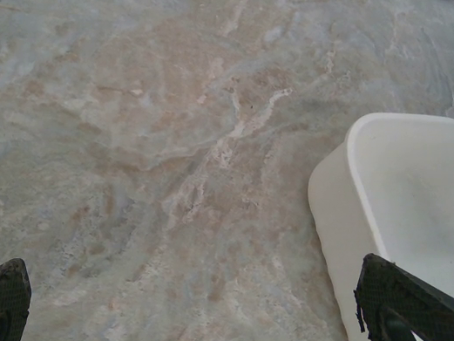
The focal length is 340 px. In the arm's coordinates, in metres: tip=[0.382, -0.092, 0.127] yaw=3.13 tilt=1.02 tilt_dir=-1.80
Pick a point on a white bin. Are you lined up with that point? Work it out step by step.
White bin: pixel (388, 195)
Going straight down, the gripper lands at: (124, 311)
Gap right in the picture ≈ 0.222 m
Gap up in the picture ≈ 0.098 m
Picture right, in the arm's axes = (cos(yaw), sin(yaw)) = (cos(3.13), sin(3.13)) = (-1.000, 0.012)
Picture up, in the arm's axes = (-sin(yaw), cos(yaw)) = (-0.012, -1.000)
Move = gap right · picture right + gap up · picture up = 0.222 · (-1.000, 0.012) + 0.098 · (-0.012, -1.000) = (-0.223, -0.095) m
Goal = tip + move = (0.382, -0.092) + (-0.223, -0.095) = (0.159, -0.187) m
Distance to move = √((-0.223)² + (-0.095)²) = 0.242 m
Lined up (within 0.02 m)? 0.242 ≥ 0.02, so no
